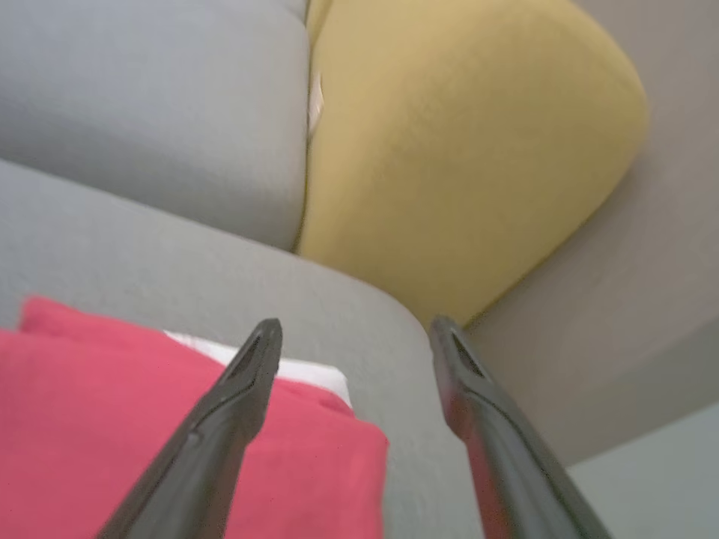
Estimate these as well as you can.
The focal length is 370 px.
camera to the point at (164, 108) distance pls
455 millimetres.
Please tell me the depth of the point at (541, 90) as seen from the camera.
376 millimetres.
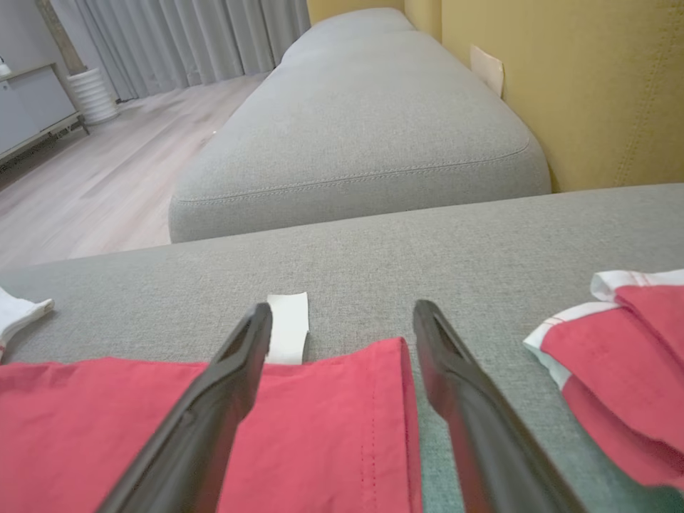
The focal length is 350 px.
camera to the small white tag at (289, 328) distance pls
201 millimetres.
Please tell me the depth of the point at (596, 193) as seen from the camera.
311 millimetres.
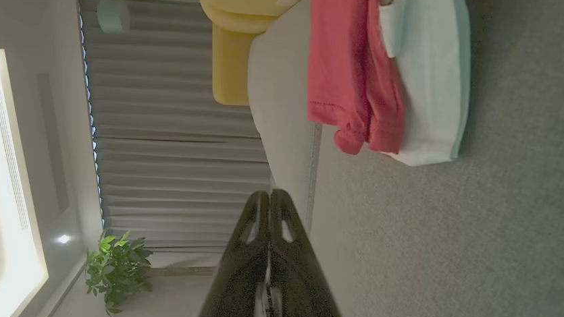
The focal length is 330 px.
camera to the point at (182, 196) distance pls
4142 millimetres.
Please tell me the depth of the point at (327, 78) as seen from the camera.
253 millimetres.
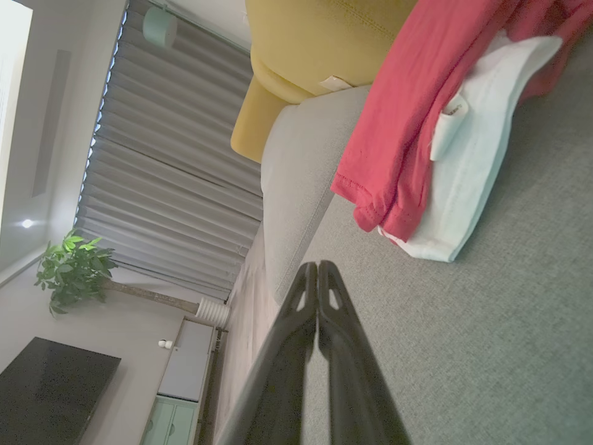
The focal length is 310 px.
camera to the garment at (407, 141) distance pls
186 millimetres.
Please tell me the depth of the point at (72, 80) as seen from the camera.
3424 millimetres.
